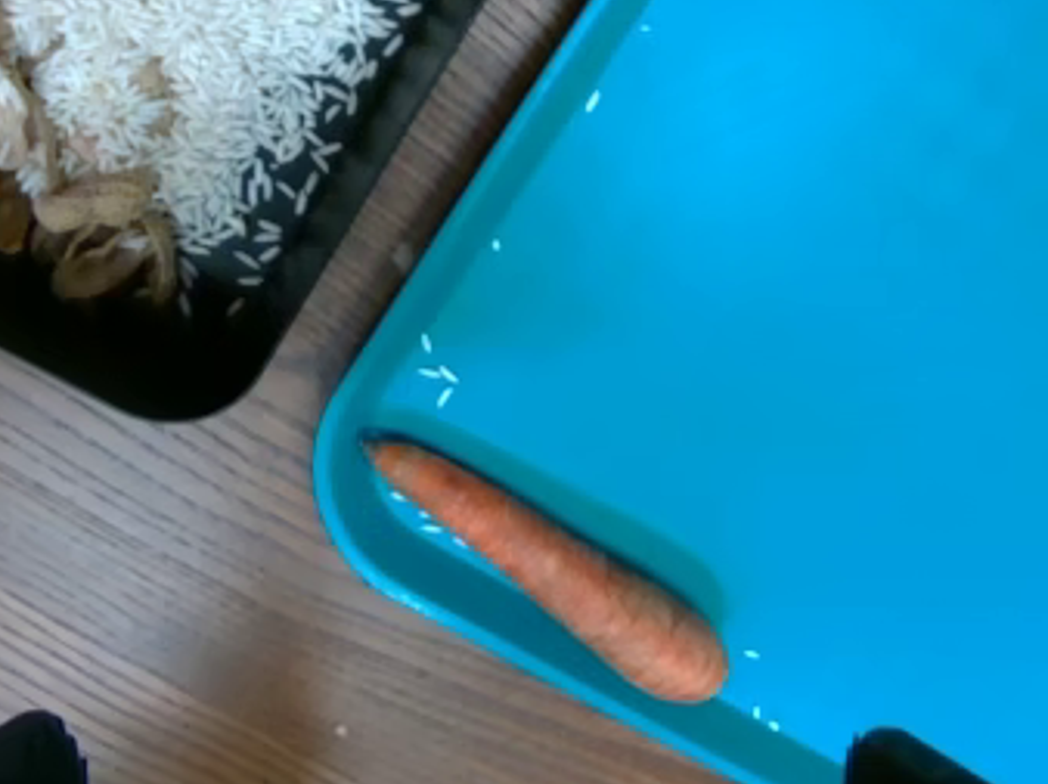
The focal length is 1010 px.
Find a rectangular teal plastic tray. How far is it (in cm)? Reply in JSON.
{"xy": [928, 302], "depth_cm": 28.0}
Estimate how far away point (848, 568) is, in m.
0.313
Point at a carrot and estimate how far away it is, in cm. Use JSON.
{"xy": [624, 615], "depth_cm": 28.7}
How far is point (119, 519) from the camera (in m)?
0.296
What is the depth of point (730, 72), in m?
0.254
